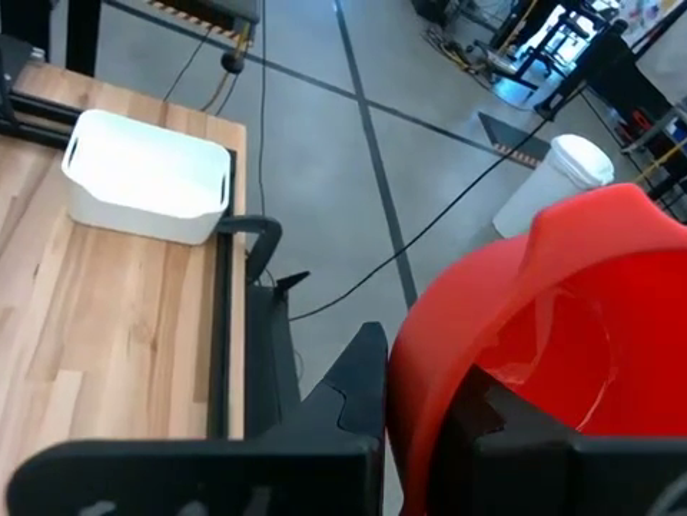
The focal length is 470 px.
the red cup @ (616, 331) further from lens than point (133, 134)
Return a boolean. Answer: false
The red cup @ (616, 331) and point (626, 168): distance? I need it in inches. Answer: about 207.6in
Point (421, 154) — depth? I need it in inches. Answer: about 117.6in
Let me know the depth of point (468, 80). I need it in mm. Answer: about 4217mm
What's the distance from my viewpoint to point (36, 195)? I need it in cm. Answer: about 59.6cm
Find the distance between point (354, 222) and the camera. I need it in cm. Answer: about 225.1cm
